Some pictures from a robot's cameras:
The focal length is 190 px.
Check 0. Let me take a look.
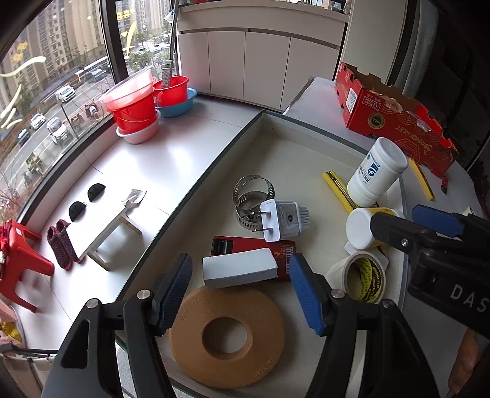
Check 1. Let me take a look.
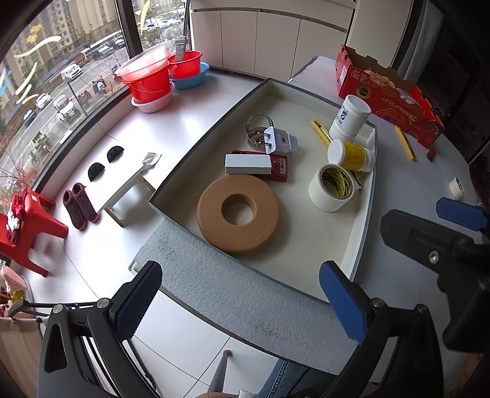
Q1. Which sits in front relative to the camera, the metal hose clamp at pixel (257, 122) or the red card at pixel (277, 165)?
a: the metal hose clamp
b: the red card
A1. b: the red card

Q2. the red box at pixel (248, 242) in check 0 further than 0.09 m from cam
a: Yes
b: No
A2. a: Yes

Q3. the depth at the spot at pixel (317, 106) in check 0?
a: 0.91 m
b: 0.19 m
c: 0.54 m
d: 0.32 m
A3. d: 0.32 m

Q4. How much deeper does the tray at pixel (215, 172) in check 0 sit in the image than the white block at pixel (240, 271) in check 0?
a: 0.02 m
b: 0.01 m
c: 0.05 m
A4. c: 0.05 m

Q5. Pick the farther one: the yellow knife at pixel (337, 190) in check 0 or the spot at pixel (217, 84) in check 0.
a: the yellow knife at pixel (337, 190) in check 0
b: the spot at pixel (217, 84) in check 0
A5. b: the spot at pixel (217, 84) in check 0

